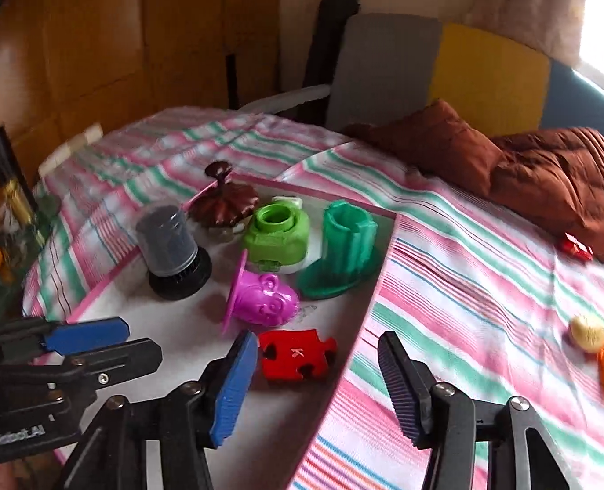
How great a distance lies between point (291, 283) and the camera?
0.204 m

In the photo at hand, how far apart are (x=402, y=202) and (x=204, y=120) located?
506 mm

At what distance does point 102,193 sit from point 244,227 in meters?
0.301

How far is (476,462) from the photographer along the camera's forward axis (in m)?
0.100

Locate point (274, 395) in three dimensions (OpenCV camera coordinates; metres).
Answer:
(-0.017, 0.088, 0.142)

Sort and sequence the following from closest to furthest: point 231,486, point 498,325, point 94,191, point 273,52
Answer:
point 231,486 → point 498,325 → point 94,191 → point 273,52

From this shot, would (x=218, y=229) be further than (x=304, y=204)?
No

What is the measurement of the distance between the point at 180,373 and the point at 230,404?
9.6 cm

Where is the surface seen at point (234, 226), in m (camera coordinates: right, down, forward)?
(-0.060, -0.017, 0.234)

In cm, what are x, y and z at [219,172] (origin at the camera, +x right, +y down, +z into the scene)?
(-6.9, -6.1, 21.4)

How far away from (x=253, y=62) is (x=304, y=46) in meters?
0.274

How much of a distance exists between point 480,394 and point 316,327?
130 mm

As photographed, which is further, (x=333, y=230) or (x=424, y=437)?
(x=333, y=230)

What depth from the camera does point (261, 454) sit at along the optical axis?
4.52 inches

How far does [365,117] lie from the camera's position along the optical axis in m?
0.895

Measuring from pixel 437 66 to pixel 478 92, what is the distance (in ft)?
0.509

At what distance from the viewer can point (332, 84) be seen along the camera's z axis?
2.997 ft

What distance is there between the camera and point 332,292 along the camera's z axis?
19.2cm

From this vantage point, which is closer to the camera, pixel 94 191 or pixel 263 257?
pixel 263 257

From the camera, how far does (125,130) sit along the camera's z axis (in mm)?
636

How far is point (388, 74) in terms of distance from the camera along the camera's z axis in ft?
2.526

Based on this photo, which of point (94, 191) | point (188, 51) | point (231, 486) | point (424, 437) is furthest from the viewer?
point (188, 51)

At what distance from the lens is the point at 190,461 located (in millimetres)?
44
